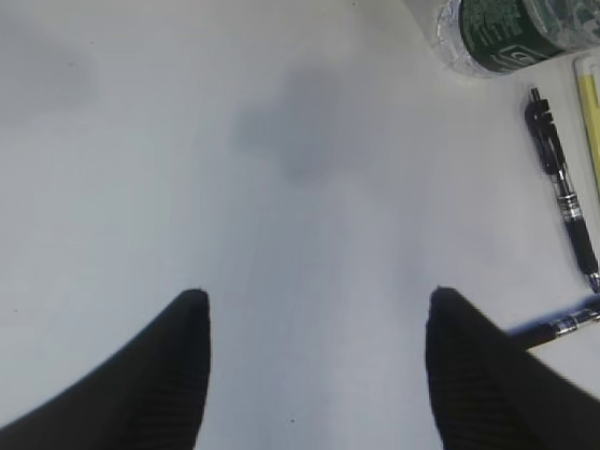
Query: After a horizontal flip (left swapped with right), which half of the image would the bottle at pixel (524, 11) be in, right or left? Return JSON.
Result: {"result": "left"}
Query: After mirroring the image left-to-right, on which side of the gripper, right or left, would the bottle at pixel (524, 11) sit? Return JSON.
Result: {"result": "left"}
